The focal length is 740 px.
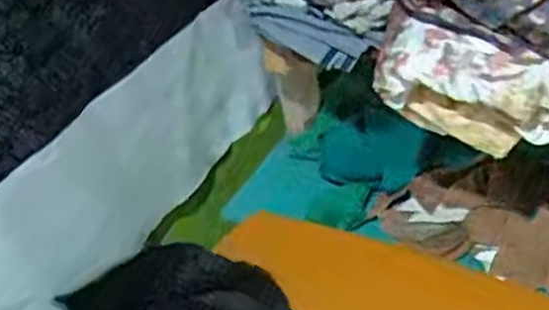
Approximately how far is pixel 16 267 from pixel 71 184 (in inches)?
4.14

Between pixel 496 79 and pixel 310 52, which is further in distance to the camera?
pixel 310 52

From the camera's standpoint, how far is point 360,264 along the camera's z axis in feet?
2.52

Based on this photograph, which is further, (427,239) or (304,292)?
(427,239)

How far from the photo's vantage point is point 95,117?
910 mm

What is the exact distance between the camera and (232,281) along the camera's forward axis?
0.79m

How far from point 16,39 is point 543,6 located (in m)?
0.53

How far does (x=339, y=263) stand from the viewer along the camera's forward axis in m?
0.78

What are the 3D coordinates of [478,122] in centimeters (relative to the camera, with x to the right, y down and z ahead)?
(21.6, -3.4, 76.2)

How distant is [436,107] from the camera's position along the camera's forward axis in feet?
2.53

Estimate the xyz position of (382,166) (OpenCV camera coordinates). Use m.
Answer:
(0.160, 0.018, 1.082)

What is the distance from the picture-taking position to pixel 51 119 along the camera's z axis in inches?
33.52

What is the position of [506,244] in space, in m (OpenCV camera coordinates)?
(0.301, 0.116, 0.934)

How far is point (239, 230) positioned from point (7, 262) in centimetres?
24.9

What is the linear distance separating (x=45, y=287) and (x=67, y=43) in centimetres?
27.4

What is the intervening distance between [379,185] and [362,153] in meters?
0.08

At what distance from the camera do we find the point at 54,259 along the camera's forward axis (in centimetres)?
88.6

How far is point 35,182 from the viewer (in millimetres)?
862

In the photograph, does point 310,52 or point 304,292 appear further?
point 310,52

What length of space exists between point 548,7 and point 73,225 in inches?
22.96

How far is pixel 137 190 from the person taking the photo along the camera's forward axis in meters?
0.97
